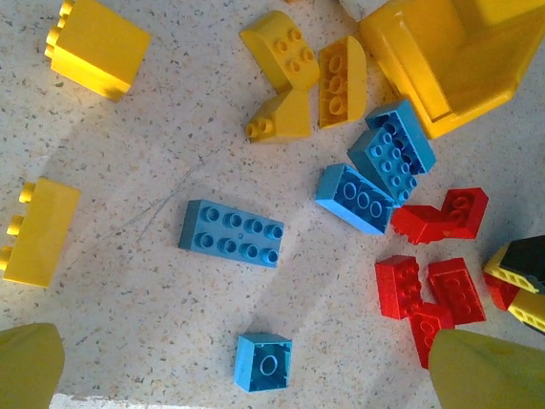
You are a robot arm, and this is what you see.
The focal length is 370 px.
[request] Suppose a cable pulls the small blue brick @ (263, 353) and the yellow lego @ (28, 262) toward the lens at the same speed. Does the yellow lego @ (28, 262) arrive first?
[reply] yes
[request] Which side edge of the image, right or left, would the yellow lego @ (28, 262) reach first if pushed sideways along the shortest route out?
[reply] left
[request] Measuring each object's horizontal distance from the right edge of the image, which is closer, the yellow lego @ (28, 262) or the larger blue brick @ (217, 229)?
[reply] the larger blue brick
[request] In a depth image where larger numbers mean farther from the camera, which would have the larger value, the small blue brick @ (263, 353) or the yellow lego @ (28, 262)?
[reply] the small blue brick
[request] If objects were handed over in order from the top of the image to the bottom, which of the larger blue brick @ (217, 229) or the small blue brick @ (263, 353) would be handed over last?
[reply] the small blue brick
